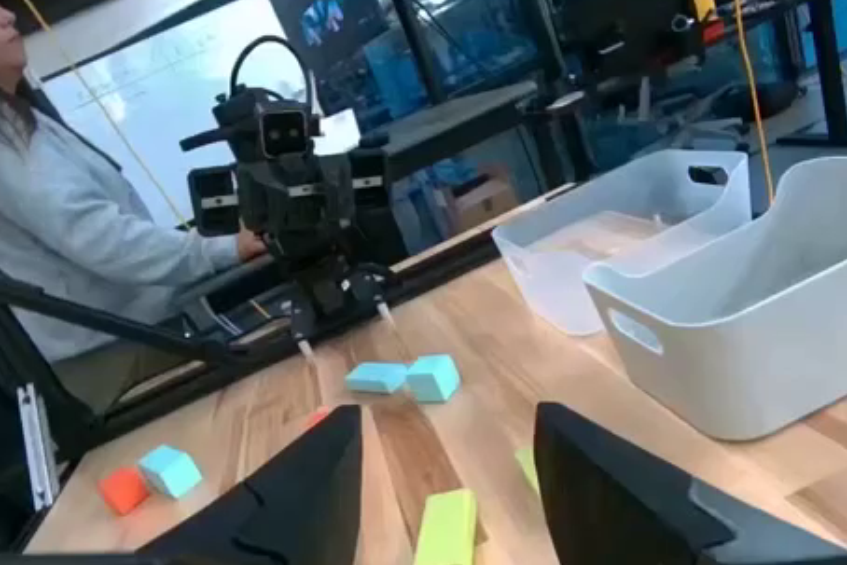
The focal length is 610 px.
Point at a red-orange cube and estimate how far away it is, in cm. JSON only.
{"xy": [124, 491], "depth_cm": 56.7}
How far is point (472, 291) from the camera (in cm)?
72.3
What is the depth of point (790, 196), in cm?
43.3
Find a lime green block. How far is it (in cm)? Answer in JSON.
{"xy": [444, 562], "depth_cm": 32.7}
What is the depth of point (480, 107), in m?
1.195
